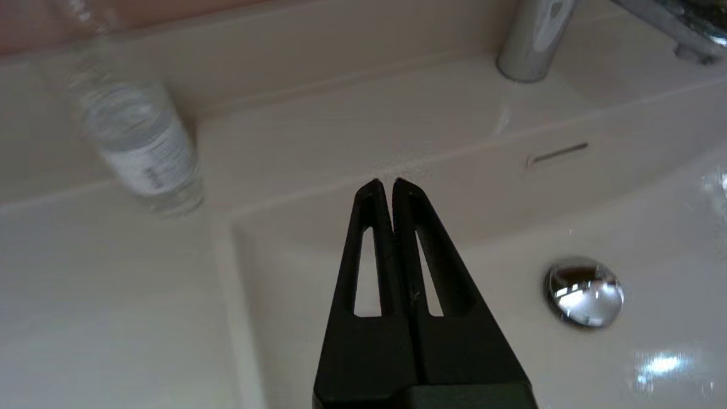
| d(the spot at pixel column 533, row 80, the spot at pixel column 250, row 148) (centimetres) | 26.3 |
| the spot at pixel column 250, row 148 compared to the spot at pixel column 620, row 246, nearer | spot at pixel column 250, row 148 |
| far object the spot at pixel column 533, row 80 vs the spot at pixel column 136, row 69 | spot at pixel column 533, row 80 |
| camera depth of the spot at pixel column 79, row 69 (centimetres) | 24.7 |
